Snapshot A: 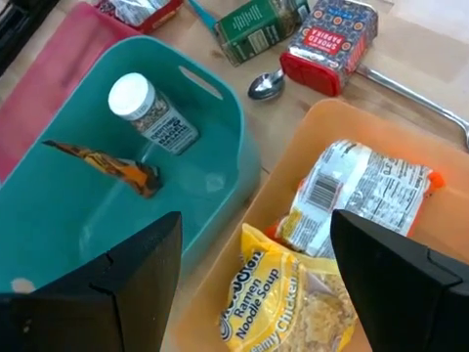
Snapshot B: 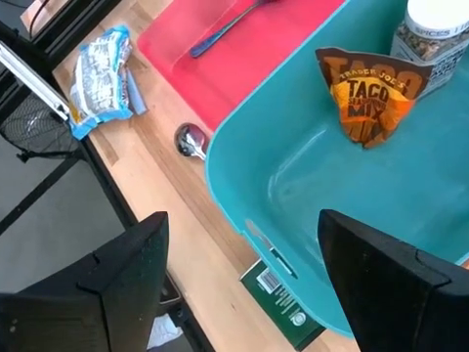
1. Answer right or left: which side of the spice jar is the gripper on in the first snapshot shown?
right
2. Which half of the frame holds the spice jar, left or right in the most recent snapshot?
right
